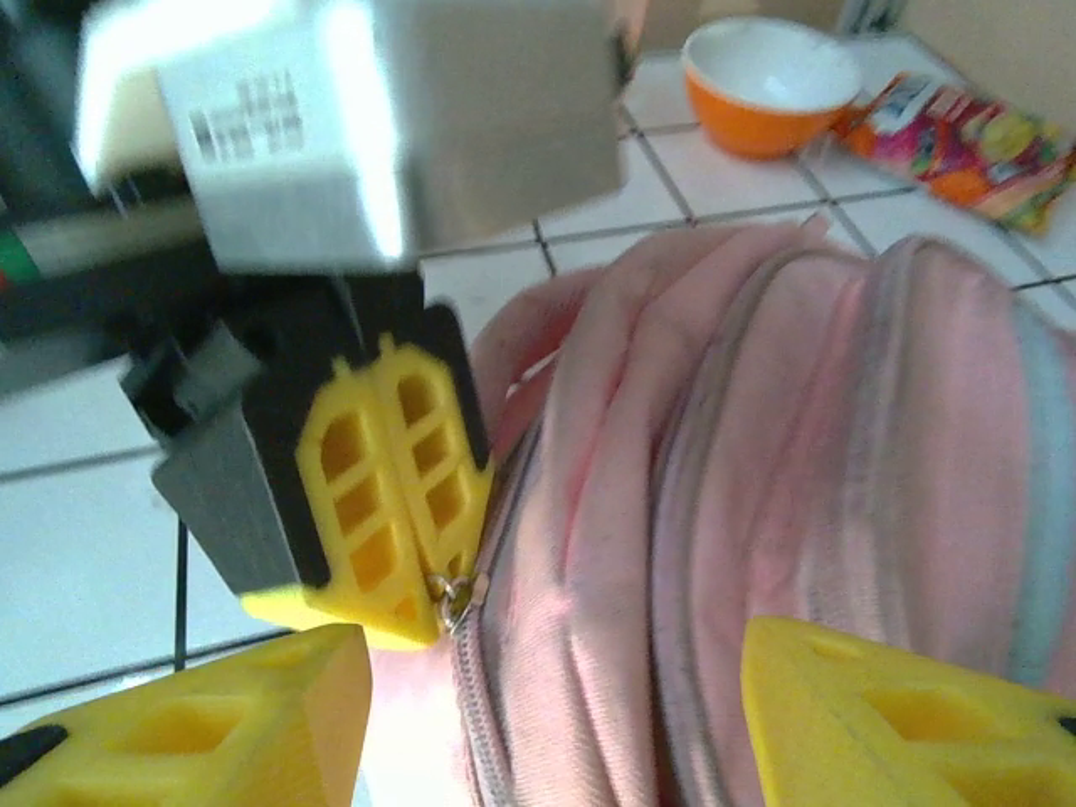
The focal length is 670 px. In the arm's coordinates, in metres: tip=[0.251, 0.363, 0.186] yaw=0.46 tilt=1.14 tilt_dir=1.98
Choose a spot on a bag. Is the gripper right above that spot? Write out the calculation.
Bag: at (681, 474)
Going straight down, the gripper lands at: (534, 719)
Offset right in the picture ≈ 0.031 m
Offset up in the picture ≈ 0.047 m
Picture right, in the arm's axes = (cos(yaw), sin(yaw)) = (cos(0.46), sin(0.46)) = (0.896, 0.444)
Picture up, in the arm's axes = (-sin(yaw), cos(yaw)) = (-0.444, 0.896)
Move = offset right × picture right + offset up × picture up = 0.031 × (0.896, 0.444) + 0.047 × (-0.444, 0.896) = (0.007, 0.056) m
New position = tip + move = (0.251, 0.363) + (0.007, 0.056) = (0.258, 0.419) m
Length of the move = √(0.007² + 0.056²) = 0.056 m
Lined up (within 0.02 m)? 0.056 ≥ 0.02, so no
